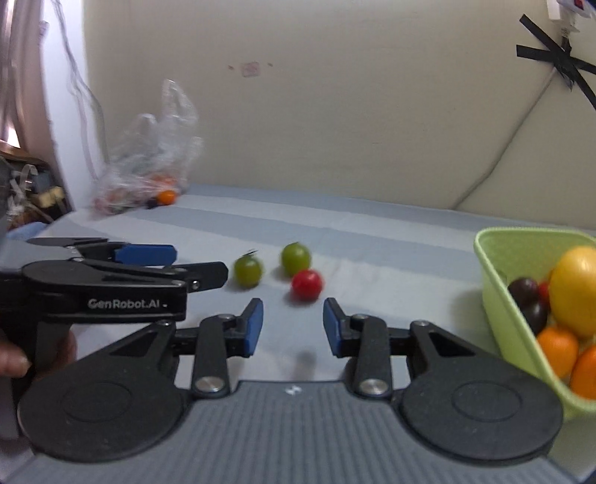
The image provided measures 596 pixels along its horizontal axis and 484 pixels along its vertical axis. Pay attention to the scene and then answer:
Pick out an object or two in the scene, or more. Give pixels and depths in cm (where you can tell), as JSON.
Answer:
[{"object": "light green basket", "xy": [498, 298], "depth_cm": 13.3}, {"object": "large yellow citrus", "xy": [575, 290]}, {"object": "red tomato", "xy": [306, 285], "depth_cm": 21.1}]

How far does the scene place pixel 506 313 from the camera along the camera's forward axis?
0.404 feet

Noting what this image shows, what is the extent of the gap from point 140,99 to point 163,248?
500 mm

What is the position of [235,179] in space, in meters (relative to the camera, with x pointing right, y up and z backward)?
(-0.105, 0.114, -0.517)

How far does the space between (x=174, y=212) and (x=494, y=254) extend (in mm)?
438

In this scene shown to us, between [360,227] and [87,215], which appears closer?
[360,227]

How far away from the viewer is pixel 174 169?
48.4cm

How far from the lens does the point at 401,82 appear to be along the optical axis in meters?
0.32

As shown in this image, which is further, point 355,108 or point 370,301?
point 355,108

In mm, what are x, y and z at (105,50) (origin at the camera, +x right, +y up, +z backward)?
(-489, 503, -485)

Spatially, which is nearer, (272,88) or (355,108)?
(355,108)

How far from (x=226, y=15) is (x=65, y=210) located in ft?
2.17

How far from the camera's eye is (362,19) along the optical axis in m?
0.29

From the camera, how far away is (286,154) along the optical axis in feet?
1.47

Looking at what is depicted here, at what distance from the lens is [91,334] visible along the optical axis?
0.622ft

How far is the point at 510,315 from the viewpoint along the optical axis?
11.2 centimetres

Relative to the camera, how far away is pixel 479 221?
32.4 centimetres

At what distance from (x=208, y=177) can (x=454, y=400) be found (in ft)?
1.84
